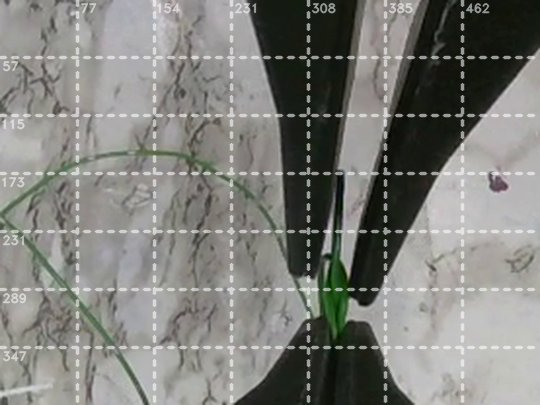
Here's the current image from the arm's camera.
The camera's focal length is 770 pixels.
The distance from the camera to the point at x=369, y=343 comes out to 12.7 cm.
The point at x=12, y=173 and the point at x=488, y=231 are 18.1 cm apart.
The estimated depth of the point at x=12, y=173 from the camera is 28.5 cm.
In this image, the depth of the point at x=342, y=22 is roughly 10.0 cm.
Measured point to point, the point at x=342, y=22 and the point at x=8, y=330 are 21.4 cm apart.
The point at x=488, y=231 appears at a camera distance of 30.3 cm.
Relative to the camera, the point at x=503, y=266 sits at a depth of 30.2 cm.
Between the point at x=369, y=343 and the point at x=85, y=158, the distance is 18.6 cm.
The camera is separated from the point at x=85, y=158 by 28.9 cm.
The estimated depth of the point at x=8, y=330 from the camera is 27.7 cm.
